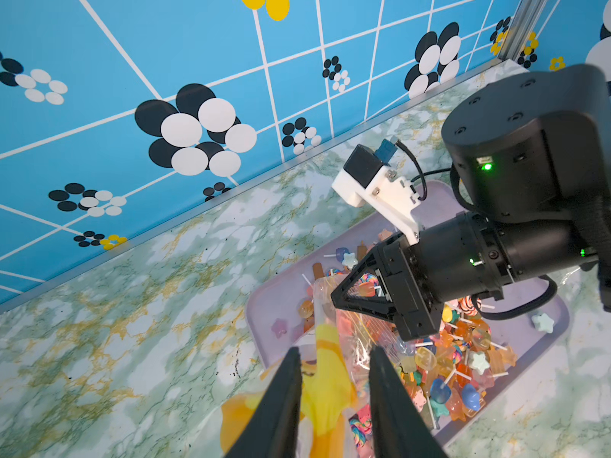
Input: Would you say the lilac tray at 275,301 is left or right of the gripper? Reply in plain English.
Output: Measured against the claw, the lilac tray at 275,301 lies left.
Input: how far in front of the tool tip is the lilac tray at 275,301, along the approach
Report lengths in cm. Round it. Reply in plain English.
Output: The forward distance from the fingertips along the tool axis to the lilac tray at 275,301 is 22cm.
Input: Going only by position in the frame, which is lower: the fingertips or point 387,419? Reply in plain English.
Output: Point 387,419 is lower in the frame.
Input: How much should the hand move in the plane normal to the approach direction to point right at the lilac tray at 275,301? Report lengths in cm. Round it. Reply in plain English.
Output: The in-plane displacement from the gripper axis to the lilac tray at 275,301 amounts to 8cm to the left and 19cm down.
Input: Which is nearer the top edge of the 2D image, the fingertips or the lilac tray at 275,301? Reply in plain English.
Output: The lilac tray at 275,301 is nearer the top of the 2D image than the fingertips.
